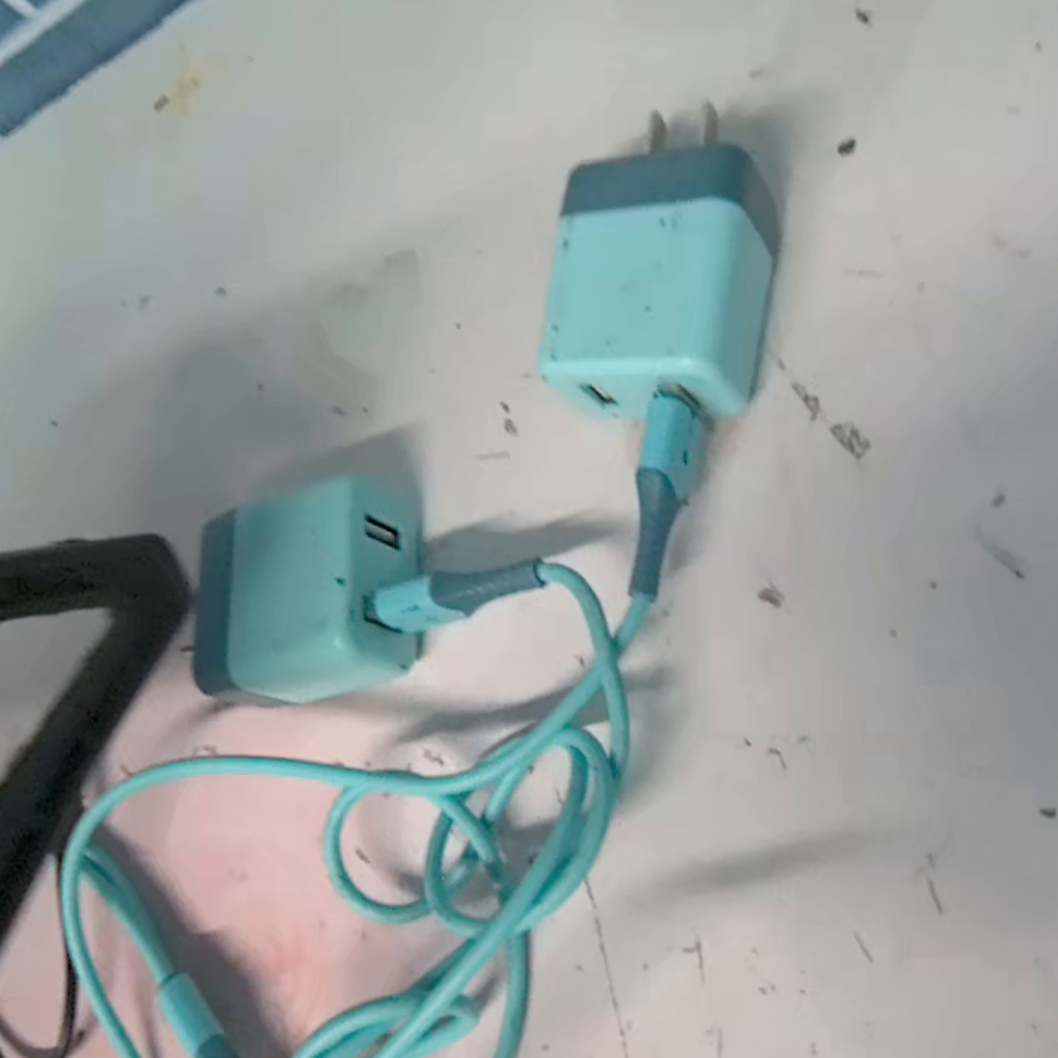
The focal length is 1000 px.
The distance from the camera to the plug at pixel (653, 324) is 19 cm.
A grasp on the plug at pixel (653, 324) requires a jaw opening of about 4 cm.
